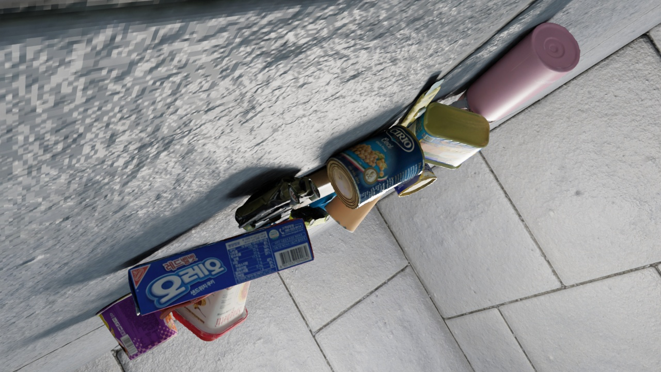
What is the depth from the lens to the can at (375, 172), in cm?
62.6
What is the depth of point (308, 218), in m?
0.912
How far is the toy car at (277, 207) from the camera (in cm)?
54.2
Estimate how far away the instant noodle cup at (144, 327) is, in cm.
80.3
